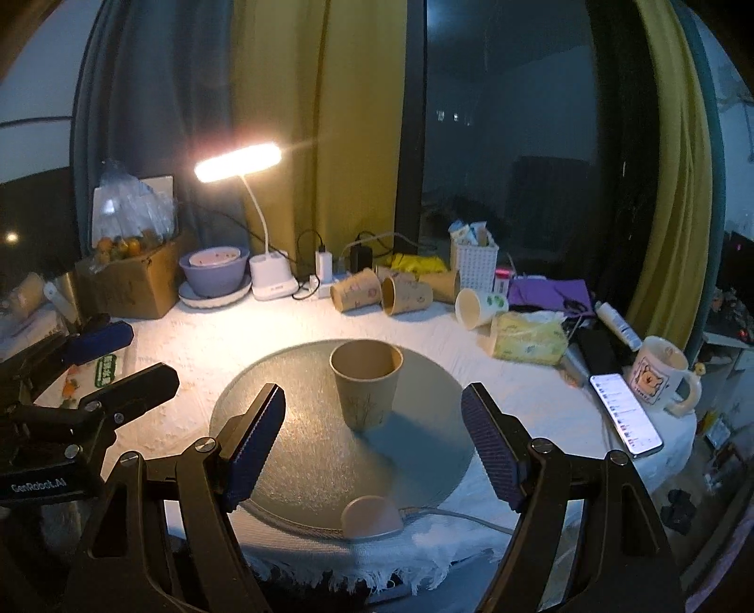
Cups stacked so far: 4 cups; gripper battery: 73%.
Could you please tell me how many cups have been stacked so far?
So far, 4 cups have been stacked.
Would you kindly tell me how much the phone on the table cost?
I'm sorry, but I can't tell the phone's price from a photo.
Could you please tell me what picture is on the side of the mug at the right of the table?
A cartoon bear-like face
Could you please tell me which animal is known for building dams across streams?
Beavers are known for building dams across streams.
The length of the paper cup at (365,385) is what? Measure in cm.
9.2cm, roughly.
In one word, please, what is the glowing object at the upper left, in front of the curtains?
Lamp
